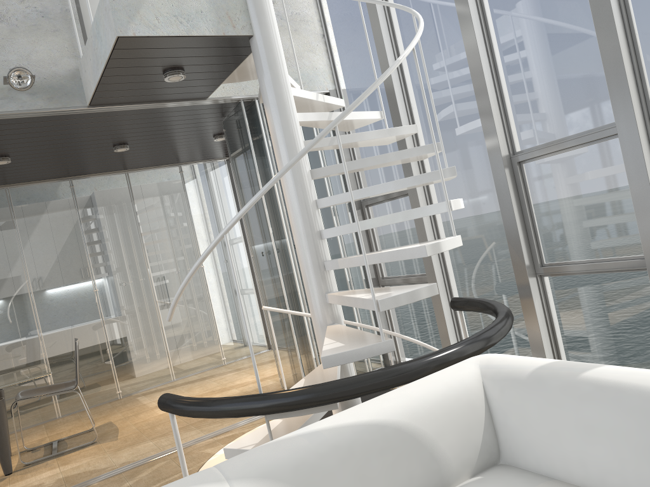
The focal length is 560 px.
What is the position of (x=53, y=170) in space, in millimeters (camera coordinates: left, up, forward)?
(2946, 787, 6096)

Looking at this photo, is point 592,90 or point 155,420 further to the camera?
point 155,420

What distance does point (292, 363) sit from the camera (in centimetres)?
508

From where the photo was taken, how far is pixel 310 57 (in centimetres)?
525

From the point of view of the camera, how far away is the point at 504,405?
6.96 ft

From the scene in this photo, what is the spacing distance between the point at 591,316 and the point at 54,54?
4.15m

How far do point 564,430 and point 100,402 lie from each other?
19.5 ft

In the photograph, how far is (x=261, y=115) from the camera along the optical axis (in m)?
5.00

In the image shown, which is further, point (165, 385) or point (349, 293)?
point (165, 385)

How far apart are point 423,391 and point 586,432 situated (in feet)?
1.86

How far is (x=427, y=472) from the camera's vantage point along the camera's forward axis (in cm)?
197

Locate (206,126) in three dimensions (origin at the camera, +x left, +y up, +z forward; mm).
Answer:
(1187, 1174, 5645)

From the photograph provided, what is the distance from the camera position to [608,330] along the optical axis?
11.3 feet

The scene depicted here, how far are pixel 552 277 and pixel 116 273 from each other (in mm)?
5083

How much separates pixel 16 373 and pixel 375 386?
415cm

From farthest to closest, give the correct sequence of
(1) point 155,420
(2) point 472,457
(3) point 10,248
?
(3) point 10,248 → (1) point 155,420 → (2) point 472,457

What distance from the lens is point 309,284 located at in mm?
3585

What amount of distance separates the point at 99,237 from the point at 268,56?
4.13m

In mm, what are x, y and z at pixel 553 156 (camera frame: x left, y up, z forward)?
(-1441, 550, 3544)

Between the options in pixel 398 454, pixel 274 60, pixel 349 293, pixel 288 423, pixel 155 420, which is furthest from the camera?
pixel 155 420

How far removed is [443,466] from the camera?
2.00m

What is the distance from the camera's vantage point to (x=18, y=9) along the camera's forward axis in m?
4.05

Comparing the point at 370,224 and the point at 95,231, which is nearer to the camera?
the point at 370,224
